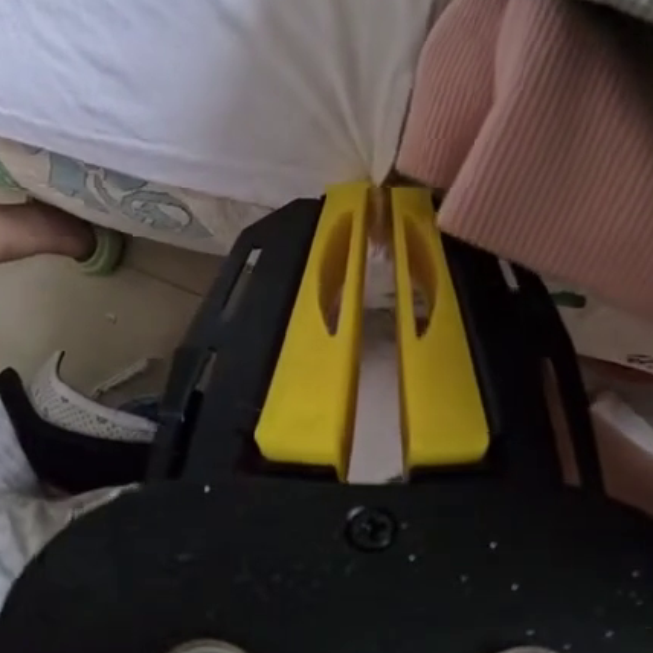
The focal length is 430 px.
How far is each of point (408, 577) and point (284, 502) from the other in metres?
0.018

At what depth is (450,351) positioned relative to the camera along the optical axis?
7.6cm

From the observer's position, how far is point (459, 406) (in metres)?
0.069

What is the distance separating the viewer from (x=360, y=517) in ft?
0.182

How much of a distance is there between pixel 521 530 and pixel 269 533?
0.104 feet

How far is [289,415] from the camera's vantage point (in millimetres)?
72

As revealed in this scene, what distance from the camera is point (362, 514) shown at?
2.19 inches

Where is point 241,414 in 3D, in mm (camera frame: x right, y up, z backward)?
(-14, -15, -72)

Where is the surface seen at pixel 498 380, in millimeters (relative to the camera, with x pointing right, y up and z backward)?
(29, -10, -71)

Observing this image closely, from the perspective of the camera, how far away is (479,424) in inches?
2.63

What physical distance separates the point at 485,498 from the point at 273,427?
0.034m

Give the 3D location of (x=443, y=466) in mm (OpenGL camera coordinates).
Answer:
(17, -22, -66)

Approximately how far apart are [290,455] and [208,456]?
1.3cm

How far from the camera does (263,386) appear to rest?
0.076 m

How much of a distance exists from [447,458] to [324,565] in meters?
0.025

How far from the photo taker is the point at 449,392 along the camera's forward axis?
0.233 feet

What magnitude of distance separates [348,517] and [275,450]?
0.059 ft

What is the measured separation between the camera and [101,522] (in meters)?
0.057
